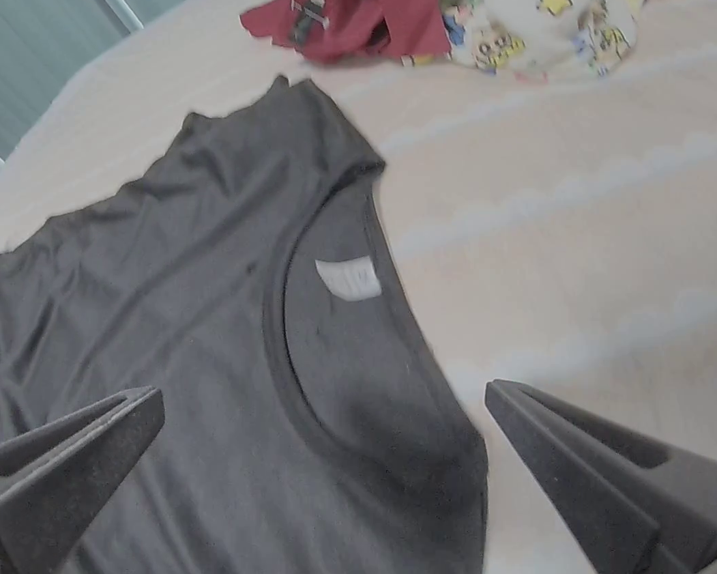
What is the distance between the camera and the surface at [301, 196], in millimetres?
222
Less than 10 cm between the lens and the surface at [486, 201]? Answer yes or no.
no
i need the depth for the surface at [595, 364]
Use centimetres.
13.3
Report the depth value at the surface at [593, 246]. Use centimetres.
15.2
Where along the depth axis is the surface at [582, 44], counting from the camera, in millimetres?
174
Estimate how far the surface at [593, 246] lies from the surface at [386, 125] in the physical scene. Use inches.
6.0
